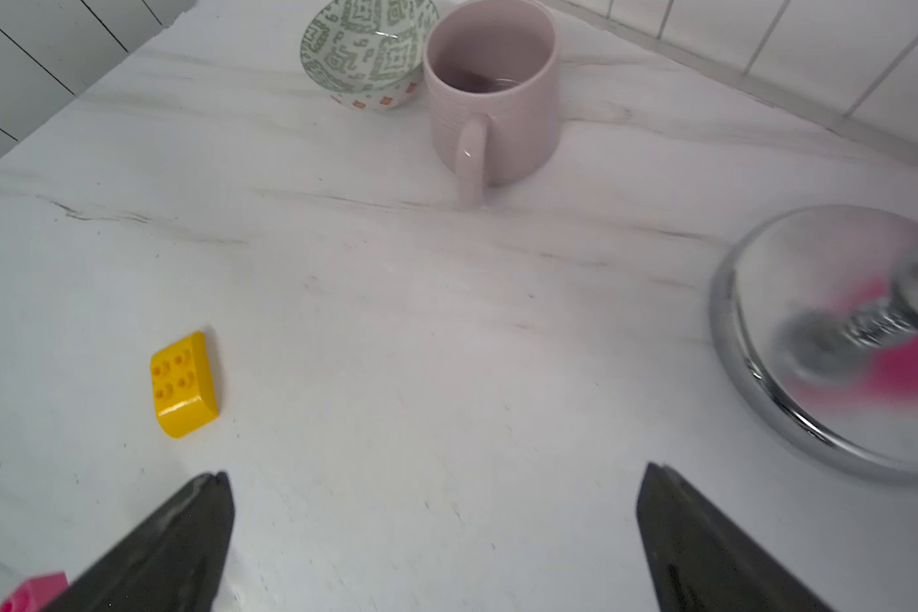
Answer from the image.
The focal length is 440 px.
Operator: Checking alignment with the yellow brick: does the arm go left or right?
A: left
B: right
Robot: A
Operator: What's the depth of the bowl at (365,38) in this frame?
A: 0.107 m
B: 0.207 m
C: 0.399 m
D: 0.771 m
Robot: C
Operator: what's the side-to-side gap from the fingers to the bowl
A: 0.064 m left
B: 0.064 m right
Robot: A
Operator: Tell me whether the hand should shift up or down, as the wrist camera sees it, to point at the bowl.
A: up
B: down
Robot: A
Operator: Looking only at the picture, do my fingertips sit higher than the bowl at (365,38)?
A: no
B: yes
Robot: A
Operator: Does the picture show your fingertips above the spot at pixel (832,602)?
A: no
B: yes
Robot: B
